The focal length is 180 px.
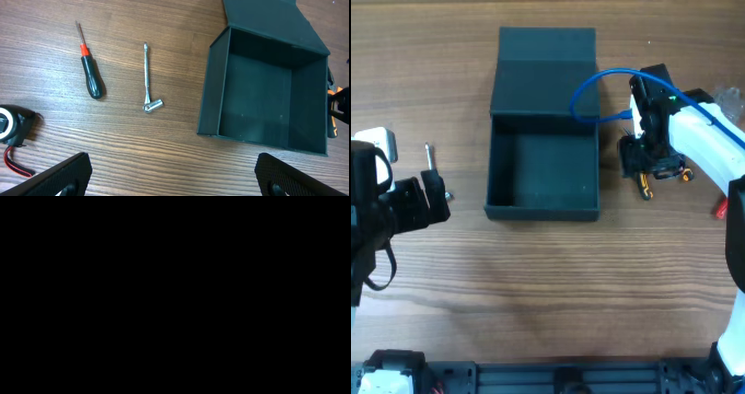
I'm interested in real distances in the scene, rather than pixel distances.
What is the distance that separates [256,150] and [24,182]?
14.28 inches

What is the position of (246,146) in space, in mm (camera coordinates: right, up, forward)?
(140, -94, 343)

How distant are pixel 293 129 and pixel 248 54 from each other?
17.7 centimetres

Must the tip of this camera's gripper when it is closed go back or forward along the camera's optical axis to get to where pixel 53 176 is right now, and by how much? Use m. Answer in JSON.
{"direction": "back", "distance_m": 0.028}

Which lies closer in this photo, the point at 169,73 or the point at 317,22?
the point at 169,73

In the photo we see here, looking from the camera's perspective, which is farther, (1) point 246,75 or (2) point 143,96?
(1) point 246,75

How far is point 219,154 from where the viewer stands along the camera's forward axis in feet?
1.085

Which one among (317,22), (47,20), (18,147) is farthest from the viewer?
(317,22)

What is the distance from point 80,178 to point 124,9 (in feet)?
1.100

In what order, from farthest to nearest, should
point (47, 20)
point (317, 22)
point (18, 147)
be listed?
1. point (317, 22)
2. point (47, 20)
3. point (18, 147)

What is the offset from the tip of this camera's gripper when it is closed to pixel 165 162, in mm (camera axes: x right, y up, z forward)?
(-16, -79, 215)

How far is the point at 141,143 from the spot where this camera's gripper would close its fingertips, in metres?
0.224

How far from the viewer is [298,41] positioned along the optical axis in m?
0.307

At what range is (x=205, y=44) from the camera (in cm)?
36.0

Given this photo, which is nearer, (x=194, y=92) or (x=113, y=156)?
(x=113, y=156)

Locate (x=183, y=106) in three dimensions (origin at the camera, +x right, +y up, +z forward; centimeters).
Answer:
(1.6, -1.5, 33.2)

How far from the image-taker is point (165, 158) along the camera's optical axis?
311 mm

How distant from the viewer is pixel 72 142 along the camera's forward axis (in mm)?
288

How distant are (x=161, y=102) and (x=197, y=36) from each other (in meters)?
0.157

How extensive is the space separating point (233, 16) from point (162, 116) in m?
0.213

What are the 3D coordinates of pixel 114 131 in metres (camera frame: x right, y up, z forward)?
(-0.102, -0.058, 0.302)

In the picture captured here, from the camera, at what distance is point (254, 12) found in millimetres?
331

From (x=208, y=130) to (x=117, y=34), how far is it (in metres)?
0.239

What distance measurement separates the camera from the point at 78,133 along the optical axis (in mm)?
292

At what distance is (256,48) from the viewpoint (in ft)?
1.089

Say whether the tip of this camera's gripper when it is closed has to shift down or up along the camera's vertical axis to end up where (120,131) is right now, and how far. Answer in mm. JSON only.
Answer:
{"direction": "down", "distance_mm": 24}

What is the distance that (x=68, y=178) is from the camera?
3.00 inches
